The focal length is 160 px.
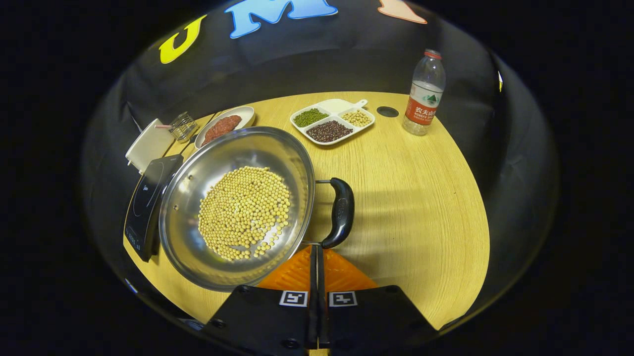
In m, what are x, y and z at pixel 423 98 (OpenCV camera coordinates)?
(0.192, -0.174, 0.204)

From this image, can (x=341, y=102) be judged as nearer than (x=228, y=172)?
No

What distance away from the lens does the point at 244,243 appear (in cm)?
19.4

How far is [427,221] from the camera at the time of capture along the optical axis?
0.18 m

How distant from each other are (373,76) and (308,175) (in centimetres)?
48.2

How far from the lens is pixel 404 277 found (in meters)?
0.14

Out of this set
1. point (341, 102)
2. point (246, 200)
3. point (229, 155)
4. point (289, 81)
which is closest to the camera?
point (246, 200)

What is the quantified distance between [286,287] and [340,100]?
45.0 cm

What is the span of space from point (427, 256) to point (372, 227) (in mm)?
94

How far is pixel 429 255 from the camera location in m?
0.15

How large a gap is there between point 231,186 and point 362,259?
248mm

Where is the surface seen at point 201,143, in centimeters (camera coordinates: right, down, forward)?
(-36.1, -13.4, 38.0)

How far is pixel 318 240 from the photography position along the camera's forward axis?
0.643ft

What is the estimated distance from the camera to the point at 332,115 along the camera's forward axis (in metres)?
0.33

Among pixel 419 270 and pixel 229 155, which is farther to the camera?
pixel 229 155

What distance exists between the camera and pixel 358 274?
3.57 inches

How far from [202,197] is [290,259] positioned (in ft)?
0.80

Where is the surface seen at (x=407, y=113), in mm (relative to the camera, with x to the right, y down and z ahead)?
(185, -162, 265)

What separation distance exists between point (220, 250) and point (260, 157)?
0.617 feet

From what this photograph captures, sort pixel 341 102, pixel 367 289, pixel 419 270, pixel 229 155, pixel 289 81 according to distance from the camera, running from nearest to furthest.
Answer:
pixel 367 289
pixel 419 270
pixel 229 155
pixel 341 102
pixel 289 81

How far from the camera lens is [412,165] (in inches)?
9.49

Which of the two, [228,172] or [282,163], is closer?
[282,163]

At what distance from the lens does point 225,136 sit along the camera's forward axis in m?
0.25
